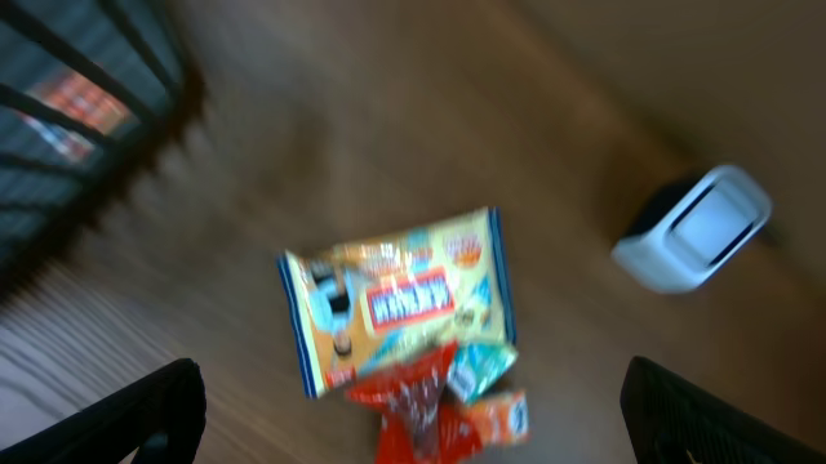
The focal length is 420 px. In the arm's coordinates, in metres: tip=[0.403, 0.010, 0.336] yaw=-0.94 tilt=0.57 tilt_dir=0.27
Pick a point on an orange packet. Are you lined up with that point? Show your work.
Orange packet: pixel (497, 414)
Where the gripper would land: (341, 291)
Offset right in the image ≈ 0.163 m
Offset up in the image ≈ -0.131 m
Image right, in the arm's axes = (cos(yaw), sin(yaw)) = (cos(-0.94), sin(-0.94)) = (0.590, -0.808)
Image up, in the arm's axes = (-sin(yaw), cos(yaw)) = (0.808, 0.590)
Move = offset right × image right + offset up × image up = 0.163 × (0.590, -0.808) + (-0.131) × (0.808, 0.590) = (-0.010, -0.209) m
Target = tip + move = (0.403, 0.010) + (-0.010, -0.209) = (0.393, -0.199) m
Distance to move = √((-0.010)² + (-0.209)²) = 0.209 m
Lined up (within 0.02 m)? 0.209 ≥ 0.02, so no
